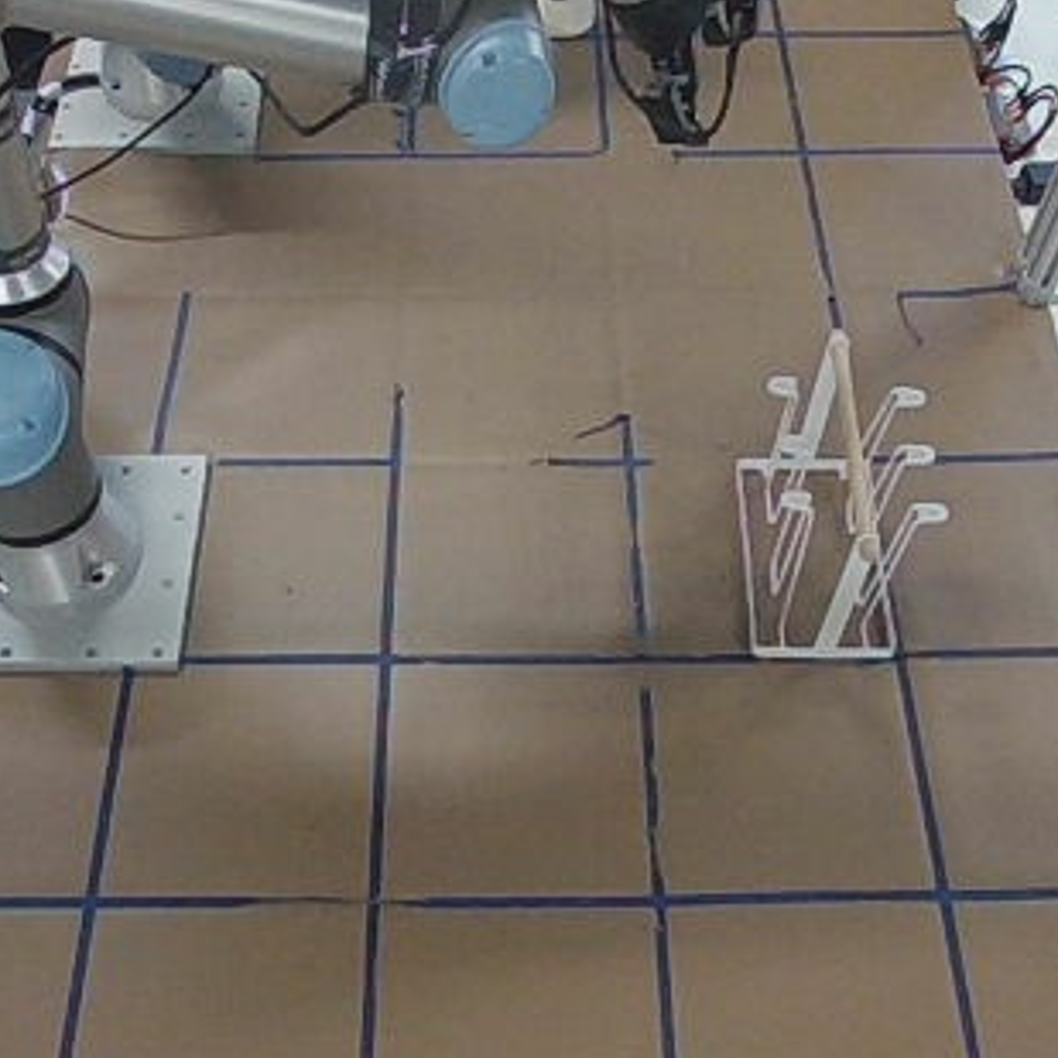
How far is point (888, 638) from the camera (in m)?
1.181
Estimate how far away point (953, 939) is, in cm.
103.7
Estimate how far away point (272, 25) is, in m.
0.775
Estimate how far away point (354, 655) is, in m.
1.181
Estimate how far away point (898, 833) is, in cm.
108.7
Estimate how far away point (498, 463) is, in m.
1.296
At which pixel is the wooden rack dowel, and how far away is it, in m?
(864, 546), 1.031 m
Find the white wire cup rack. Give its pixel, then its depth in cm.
(820, 556), 122.3 cm
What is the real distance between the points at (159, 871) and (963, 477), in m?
0.869
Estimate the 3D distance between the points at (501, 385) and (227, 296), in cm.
33.5
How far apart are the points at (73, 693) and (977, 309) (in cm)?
104.1
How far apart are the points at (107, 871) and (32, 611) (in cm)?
27.7
